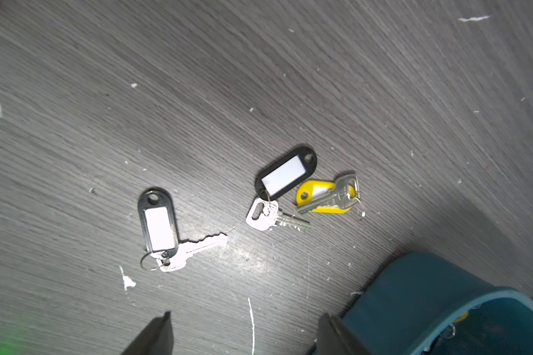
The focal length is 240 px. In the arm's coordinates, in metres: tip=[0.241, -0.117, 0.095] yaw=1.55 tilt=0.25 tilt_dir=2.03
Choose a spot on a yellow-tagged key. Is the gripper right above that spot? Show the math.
Yellow-tagged key: pixel (312, 189)
Where the gripper would land: (213, 231)
Offset right in the image: about 0.074 m
Offset up in the image: about 0.027 m
Image right, in the arm's axes = (cos(yaw), sin(yaw)) = (cos(1.55), sin(1.55)) = (0.021, 1.000)
Image up, in the arm's axes = (-sin(yaw), cos(yaw)) = (-1.000, 0.021)
Move = offset right * image right + offset up * image up = 0.074 * (0.021, 1.000) + 0.027 * (-1.000, 0.021) = (-0.025, 0.075) m
New position = tip + move = (0.241, -0.117) + (-0.025, 0.075) = (0.216, -0.042) m
Distance to move = sqrt((-0.025)^2 + 0.075^2) = 0.079 m
Lined up (within 0.02 m)? 0.079 >= 0.02, so no
